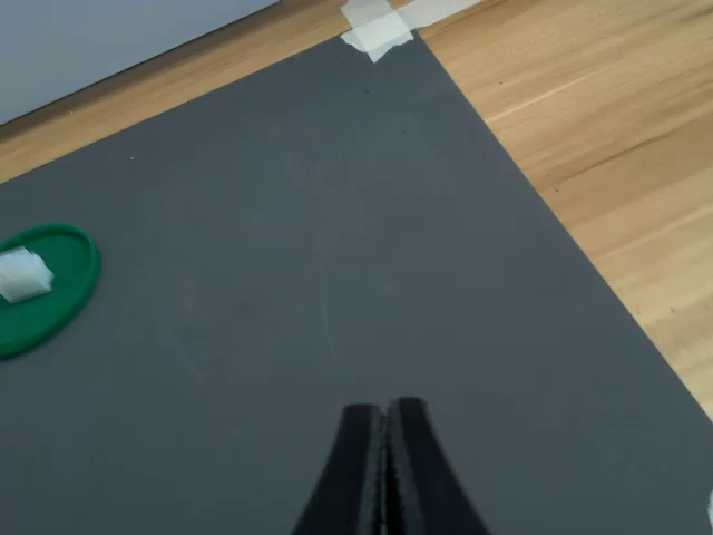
Please verify whether the lens is less than 20 centimeters from point (x=62, y=515). Answer: no
Point (x=657, y=385) or point (x=94, y=159): which one is nearer the camera? Answer: point (x=657, y=385)
quick check: point (x=425, y=420) or point (x=441, y=283) closer to cam? Answer: point (x=425, y=420)
Would you say point (x=394, y=449) lies more than 7.7 centimeters from where the camera is? Answer: yes
